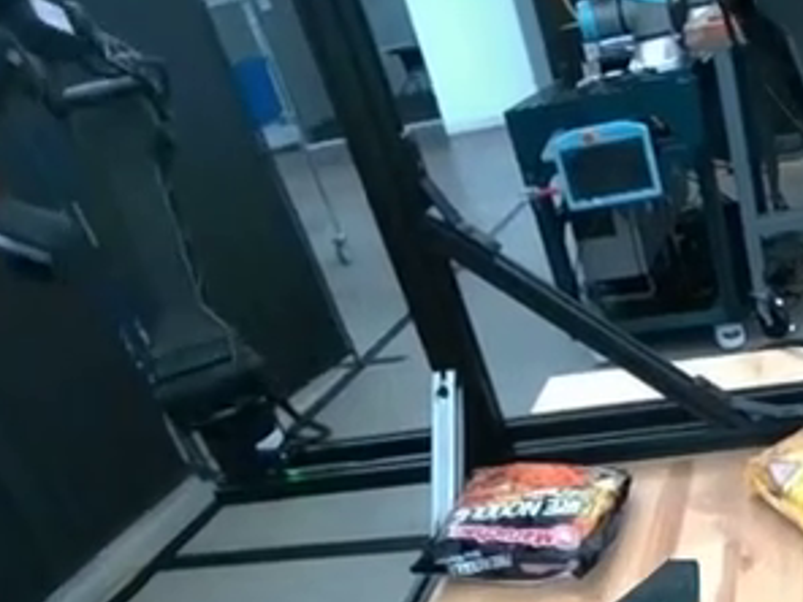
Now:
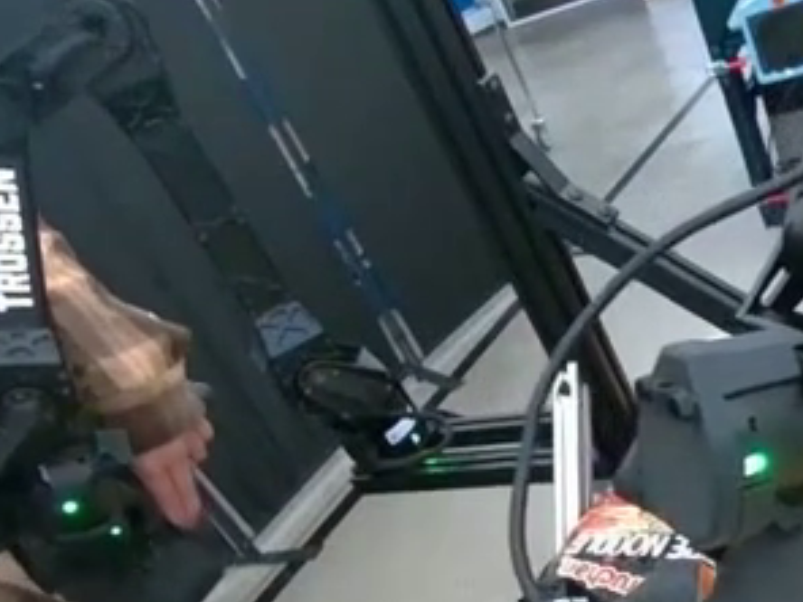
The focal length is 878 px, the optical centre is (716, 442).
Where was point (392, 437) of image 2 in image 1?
[262, 449]
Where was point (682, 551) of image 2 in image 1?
[556, 509]
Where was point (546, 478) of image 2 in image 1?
[411, 477]
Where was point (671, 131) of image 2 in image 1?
hidden
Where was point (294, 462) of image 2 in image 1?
[50, 562]
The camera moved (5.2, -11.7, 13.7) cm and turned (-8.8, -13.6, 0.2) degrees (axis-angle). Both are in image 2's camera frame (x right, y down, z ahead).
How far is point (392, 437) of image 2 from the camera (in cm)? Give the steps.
In image 1: (262, 449)
Lens distortion: small
Without the rotation = (262, 449) rotated by (8.8, 13.6, -0.2) degrees = (498, 319)
Disparity in y = 319 − 437 = -118 px
Pixels from centre = 319 − 442 = -123 px
Depth = (focal length × move down − pixels from centre × move ahead) ÷ disparity = (878 × (-11.7) − (-123) × 13.7) ÷ (-118) = (-10272.6 − (-1685.1)) ÷ (-118) = -8587.5 ÷ (-118) = 72.8 cm
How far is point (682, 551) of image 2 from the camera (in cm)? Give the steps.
In image 1: (556, 509)
Lens distortion: small
Without the rotation = (556, 509) rotated by (8.8, 13.6, -0.2) degrees = (767, 373)
Disparity in y = 373 − 551 = -178 px
Pixels from centre = 373 − 442 = -69 px
Depth = (focal length × move down − pixels from centre × move ahead) ÷ disparity = (878 × (-11.7) − (-69) × 13.7) ÷ (-178) = (-10272.6 − (-945.3)) ÷ (-178) = -9327.3 ÷ (-178) = 52.4 cm
